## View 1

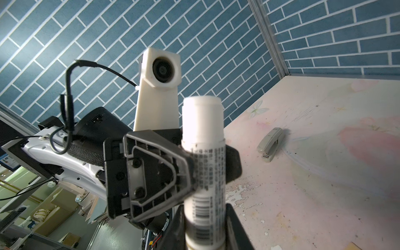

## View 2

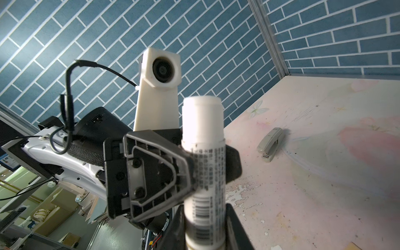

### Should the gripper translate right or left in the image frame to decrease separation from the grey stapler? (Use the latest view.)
Right.

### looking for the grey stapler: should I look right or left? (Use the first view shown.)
Right.

